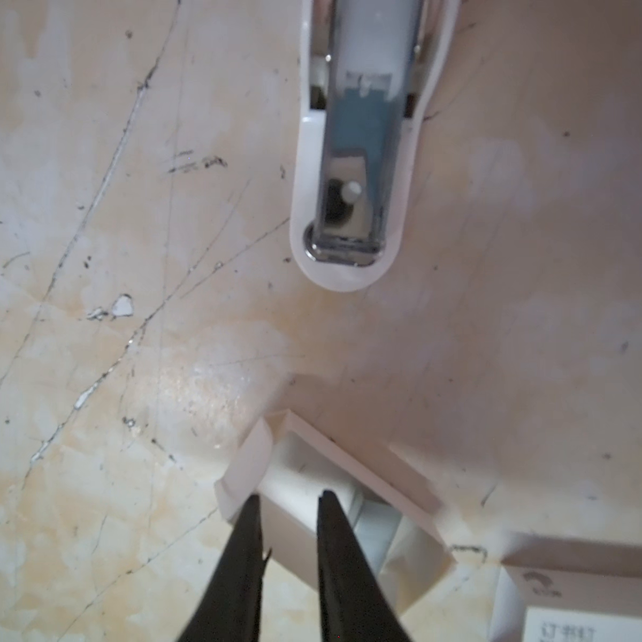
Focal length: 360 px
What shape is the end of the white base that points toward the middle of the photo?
Rounded
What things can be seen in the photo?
A white stapler, an open box with pale items inside, part of a printed white box, and two dark gripper fingers, over a worn surface.
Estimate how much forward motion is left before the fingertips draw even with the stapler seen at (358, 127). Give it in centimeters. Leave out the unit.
2.0
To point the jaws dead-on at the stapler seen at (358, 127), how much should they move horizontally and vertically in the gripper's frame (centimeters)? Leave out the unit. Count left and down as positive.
[-1.6, -8.6]
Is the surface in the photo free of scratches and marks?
No, it's scratched
